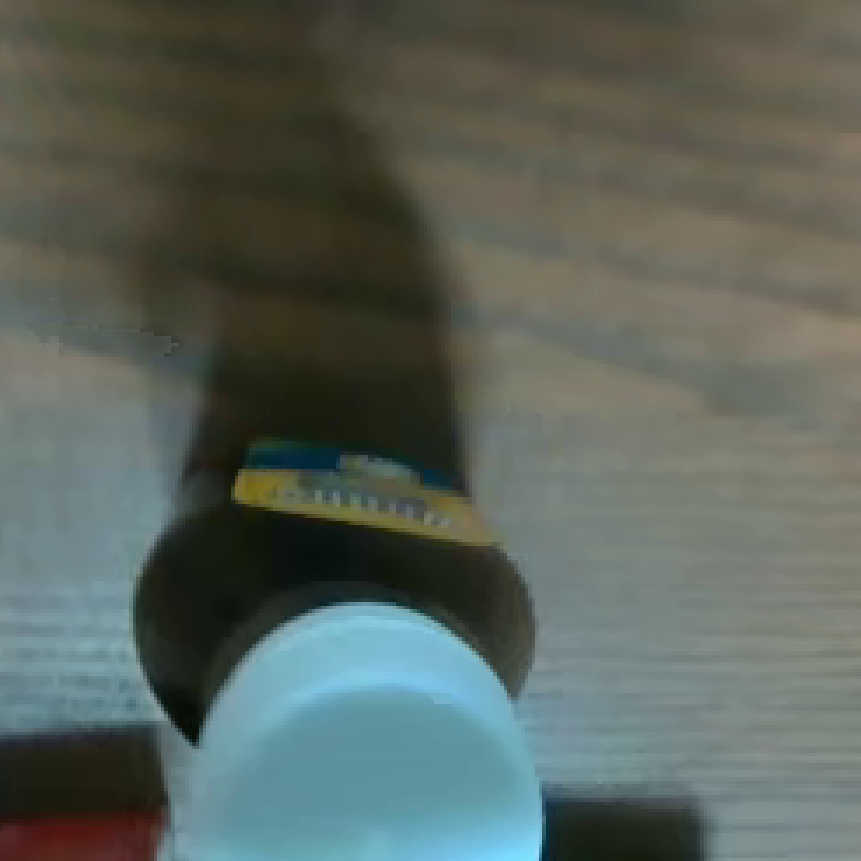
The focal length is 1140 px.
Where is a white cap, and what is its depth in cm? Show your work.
Location: (362, 824)
Endpoints: (194, 773), (533, 773)
Span in pixels = 533 - 194 = 339 px
Real span ~ 2.8 cm
Depth = focal length * real span / span in pixels = 1140 * 2.8 / 339 = 9.4 cm
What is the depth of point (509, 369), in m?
0.207
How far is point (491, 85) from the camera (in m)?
0.204
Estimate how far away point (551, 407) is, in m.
0.208
